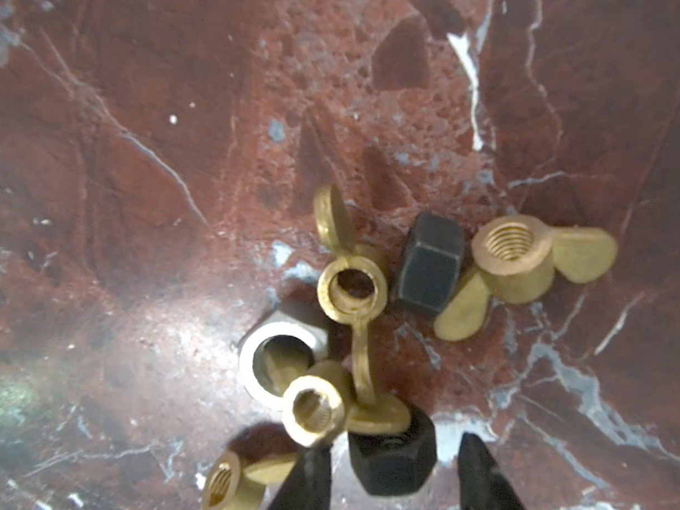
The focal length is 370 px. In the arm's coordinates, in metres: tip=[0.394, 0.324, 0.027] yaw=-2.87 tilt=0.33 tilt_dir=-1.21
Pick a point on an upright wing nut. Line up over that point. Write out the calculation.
Upright wing nut: at (353, 288)
Going straight down, the gripper lands at: (396, 448)
Gap right in the image ≈ -0.012 m
Gap up in the image ≈ 0.036 m
Image right, in the arm's axes = (cos(yaw), sin(yaw)) = (cos(-2.87), sin(-2.87)) = (-0.963, -0.268)
Image up, in the arm's axes = (-sin(yaw), cos(yaw)) = (0.268, -0.963)
Move = gap right · image right + gap up · image up = -0.012 · (-0.963, -0.268) + 0.036 · (0.268, -0.963) = (0.021, -0.031) m
Goal = tip + move = (0.394, 0.324) + (0.021, -0.031) = (0.415, 0.293) m
Length of the move = √(0.021² + (-0.031)²) = 0.037 m
Lined up already (within 0.02 m)? 0.037 ≥ 0.02, so no
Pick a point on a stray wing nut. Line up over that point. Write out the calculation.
Stray wing nut: at (229, 494)
Going straight down, the gripper lands at: (396, 448)
Gap right in the image ≈ -0.045 m
Gap up in the image ≈ -0.015 m
Image right, in the arm's axes = (cos(yaw), sin(yaw)) = (cos(-2.87), sin(-2.87)) = (-0.963, -0.268)
Image up, in the arm's axes = (-sin(yaw), cos(yaw)) = (0.268, -0.963)
Move = gap right · image right + gap up · image up = -0.045 · (-0.963, -0.268) + (-0.015) · (0.268, -0.963) = (0.039, 0.027) m
Goal = tip + move = (0.394, 0.324) + (0.039, 0.027) = (0.433, 0.351) m
Length of the move = √(0.039² + 0.027²) = 0.047 m
Lined up already (within 0.02 m)? 0.047 ≥ 0.02, so no
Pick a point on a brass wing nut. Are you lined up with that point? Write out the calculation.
Brass wing nut: at (315, 412)
Going straight down, the gripper lands at: (396, 448)
Gap right in the image ≈ -0.018 m
Gap up in the image ≈ 0.012 m
Image right, in the arm's axes = (cos(yaw), sin(yaw)) = (cos(-2.87), sin(-2.87)) = (-0.963, -0.268)
Image up, in the arm's axes = (-sin(yaw), cos(yaw)) = (0.268, -0.963)
Move = gap right · image right + gap up · image up = -0.018 · (-0.963, -0.268) + 0.012 · (0.268, -0.963) = (0.021, -0.007) m
Goal = tip + move = (0.394, 0.324) + (0.021, -0.007) = (0.415, 0.317) m
Length of the move = √(0.021² + (-0.007)²) = 0.022 m
Lined up (within 0.02 m)? 0.022 ≥ 0.02, so no
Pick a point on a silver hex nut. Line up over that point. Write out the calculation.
Silver hex nut: at (269, 357)
Going straight down, the gripper lands at: (396, 448)
Gap right in the image ≈ -0.032 m
Gap up in the image ≈ 0.021 m
Image right, in the arm's axes = (cos(yaw), sin(yaw)) = (cos(-2.87), sin(-2.87)) = (-0.963, -0.268)
Image up, in the arm's axes = (-sin(yaw), cos(yaw)) = (0.268, -0.963)
Move = gap right · image right + gap up · image up = -0.032 · (-0.963, -0.268) + 0.021 · (0.268, -0.963) = (0.036, -0.012) m
Goal = tip + move = (0.394, 0.324) + (0.036, -0.012) = (0.430, 0.312) m
Length of the move = √(0.036² + (-0.012)²) = 0.038 m
Lined up already (within 0.02 m)? 0.038 ≥ 0.02, so no
